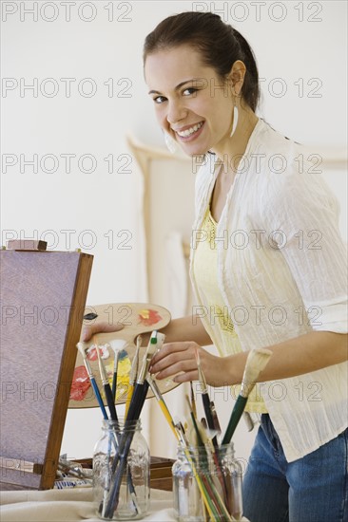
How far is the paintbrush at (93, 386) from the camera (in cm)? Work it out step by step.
Opposite edges: (79, 342), (106, 420)
Actual span across the view ≈ 15.0 cm
Span in pixels = √((106 − 79)² + (420 − 342)²) = 83 px
Focal length ≈ 1530 px
Depth = focal length × actual span / span in pixels = 1530 × 15.0 / 83 = 276.5 cm
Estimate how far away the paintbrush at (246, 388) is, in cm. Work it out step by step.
Opposite edges: (266, 349), (220, 445)
Actual span across the view ≈ 18.3 cm
Span in pixels = √((266 − 220)² + (445 − 349)²) = 106 px
Depth = focal length × actual span / span in pixels = 1530 × 18.3 / 106 = 264.1 cm
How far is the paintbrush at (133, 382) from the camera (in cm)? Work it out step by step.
Opposite edges: (139, 335), (126, 418)
Actual span across the view ≈ 15.5 cm
Span in pixels = √((139 − 126)² + (418 − 335)²) = 84 px
Depth = focal length × actual span / span in pixels = 1530 × 15.5 / 84 = 282.3 cm
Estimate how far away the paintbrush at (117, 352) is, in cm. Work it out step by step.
Opposite edges: (114, 339), (114, 403)
Actual span across the view ≈ 11.8 cm
Span in pixels = 403 − 339 = 64 px
Depth = focal length × actual span / span in pixels = 1530 × 11.8 / 64 = 282.1 cm
